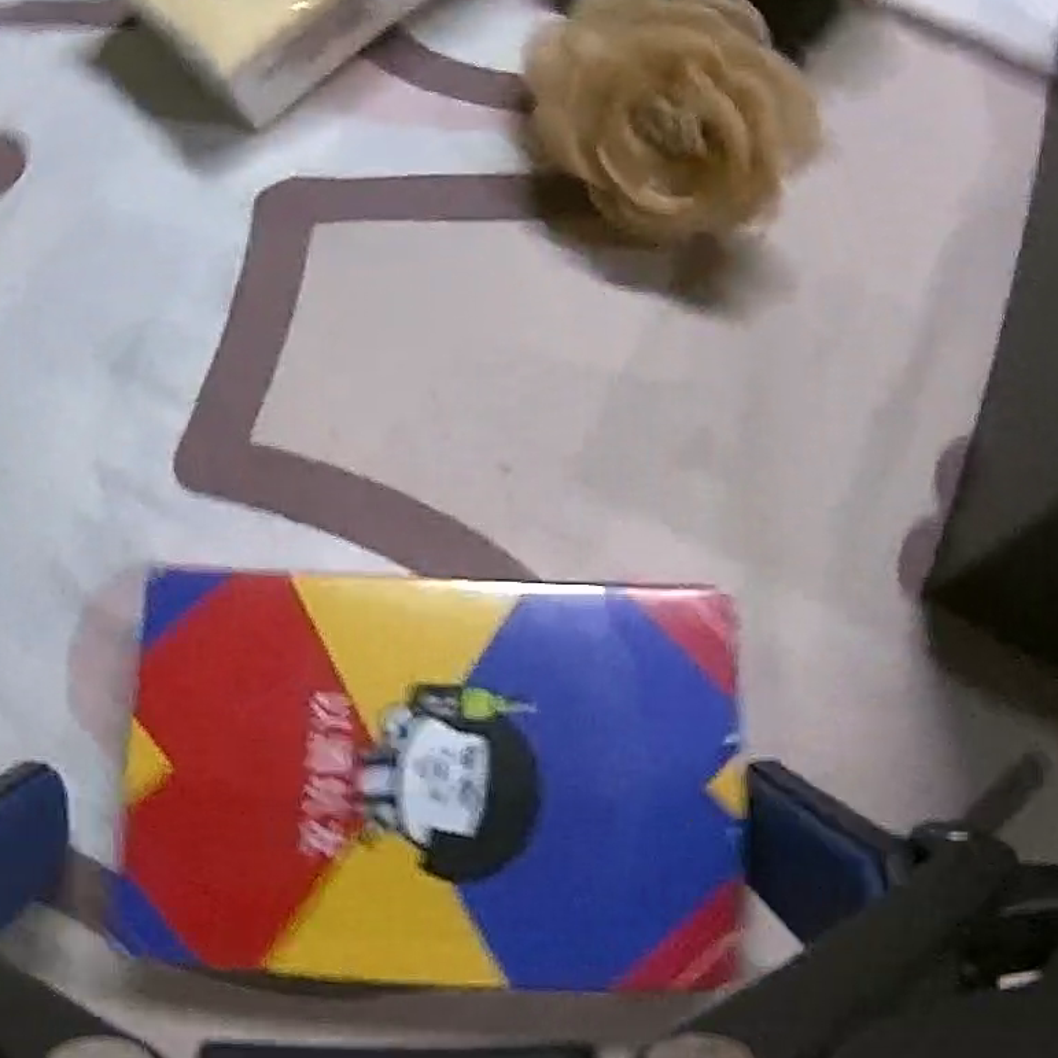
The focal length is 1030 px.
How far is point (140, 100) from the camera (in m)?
0.203
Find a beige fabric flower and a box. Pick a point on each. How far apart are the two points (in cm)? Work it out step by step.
Beige fabric flower: pixel (671, 103), depth ~ 16.4 cm
Box: pixel (373, 778), depth ~ 11.8 cm
Gap in the image plane ~ 11.5 cm
Depth gap = 16.4 - 11.8 = 4.6 cm
Distance = sqrt(gap in the image plane**2 + depth gap**2) = sqrt(11.5**2 + 4.6**2) = 12.4 cm
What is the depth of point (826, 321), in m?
0.180
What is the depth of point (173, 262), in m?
0.189
